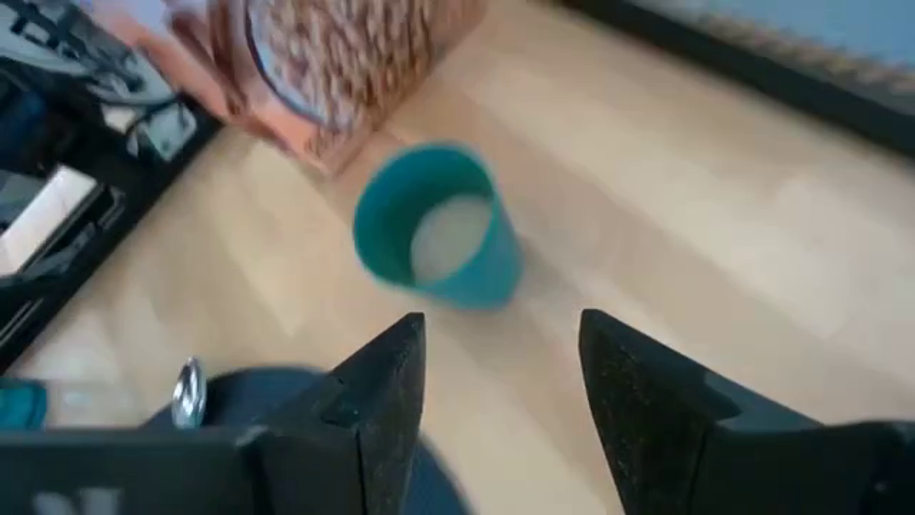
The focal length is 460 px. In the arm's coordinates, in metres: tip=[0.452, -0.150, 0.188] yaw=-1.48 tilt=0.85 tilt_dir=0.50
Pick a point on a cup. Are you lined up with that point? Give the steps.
Cup: pixel (436, 229)
Where the gripper would land if it went straight down: (607, 405)
Error right in the image: about -0.083 m
Error up in the image: about 0.101 m
Image right, in the arm's axes = (cos(yaw), sin(yaw)) = (cos(-1.48), sin(-1.48)) = (0.091, -0.996)
Image up, in the arm's axes = (-sin(yaw), cos(yaw)) = (0.996, 0.091)
Move = error right * image right + error up * image up = -0.083 * (0.091, -0.996) + 0.101 * (0.996, 0.091) = (0.093, 0.092) m
Target = tip + move = (0.452, -0.150) + (0.093, 0.092) = (0.545, -0.058) m
Distance to move = sqrt(0.093^2 + 0.092^2) = 0.131 m
Lined up (within 0.02 m)? 0.131 >= 0.02, so no
